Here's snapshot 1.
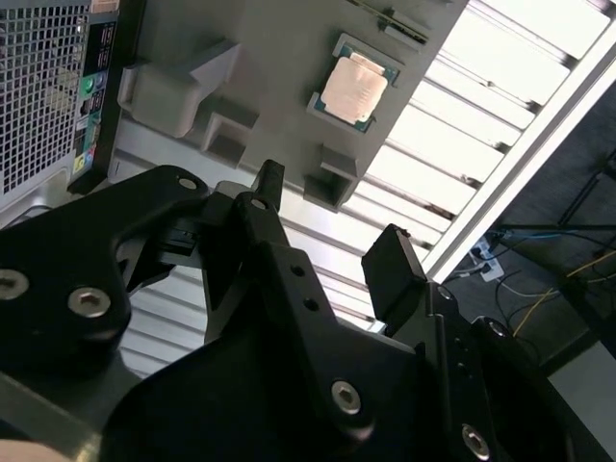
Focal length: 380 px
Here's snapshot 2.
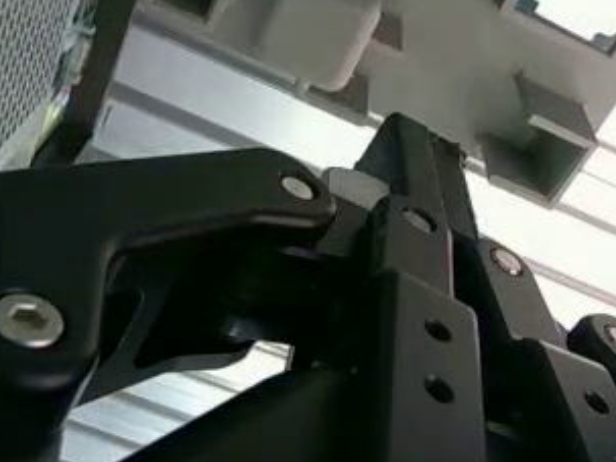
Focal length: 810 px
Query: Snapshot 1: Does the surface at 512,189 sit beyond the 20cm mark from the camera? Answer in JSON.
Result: {"value": true}
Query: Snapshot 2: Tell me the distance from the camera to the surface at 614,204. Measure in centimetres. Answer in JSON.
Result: {"value_cm": 40.0}
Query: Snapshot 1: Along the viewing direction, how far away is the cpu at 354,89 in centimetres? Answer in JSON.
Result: {"value_cm": 29.8}
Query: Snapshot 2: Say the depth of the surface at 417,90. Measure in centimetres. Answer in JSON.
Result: {"value_cm": 36.8}
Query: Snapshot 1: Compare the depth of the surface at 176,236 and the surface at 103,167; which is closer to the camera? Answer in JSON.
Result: {"value": "surface at 176,236"}
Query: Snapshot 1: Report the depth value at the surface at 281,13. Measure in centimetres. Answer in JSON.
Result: {"value_cm": 28.5}
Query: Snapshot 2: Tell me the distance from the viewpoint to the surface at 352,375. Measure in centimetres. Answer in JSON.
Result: {"value_cm": 9.1}
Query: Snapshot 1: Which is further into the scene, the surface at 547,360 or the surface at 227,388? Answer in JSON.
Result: {"value": "surface at 547,360"}
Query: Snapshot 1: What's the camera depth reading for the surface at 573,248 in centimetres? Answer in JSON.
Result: {"value_cm": 134.6}
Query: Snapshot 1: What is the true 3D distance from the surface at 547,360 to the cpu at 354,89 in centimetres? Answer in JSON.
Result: {"value_cm": 186.8}
